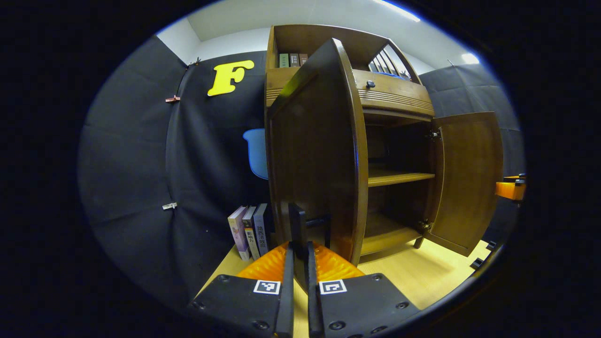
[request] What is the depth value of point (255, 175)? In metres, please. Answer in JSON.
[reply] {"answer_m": 0.418}
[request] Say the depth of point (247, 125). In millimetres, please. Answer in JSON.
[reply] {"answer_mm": 401}
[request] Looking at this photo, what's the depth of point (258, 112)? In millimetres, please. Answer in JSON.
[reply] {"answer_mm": 402}
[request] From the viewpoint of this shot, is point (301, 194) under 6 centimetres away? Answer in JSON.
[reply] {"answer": false}
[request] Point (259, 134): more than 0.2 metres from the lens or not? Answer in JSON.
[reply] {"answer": true}
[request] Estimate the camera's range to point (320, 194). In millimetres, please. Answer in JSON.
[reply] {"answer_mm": 122}
